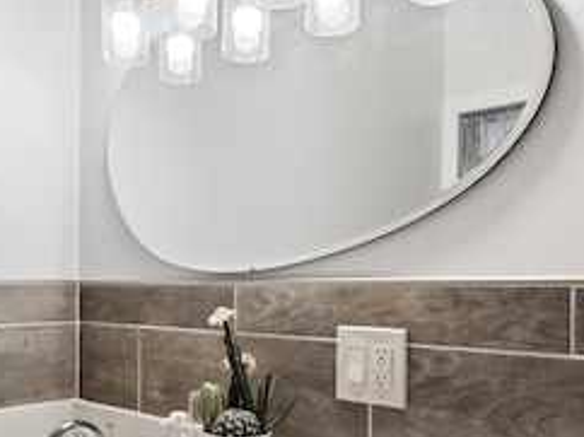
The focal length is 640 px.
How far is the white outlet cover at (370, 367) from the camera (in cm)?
97.4
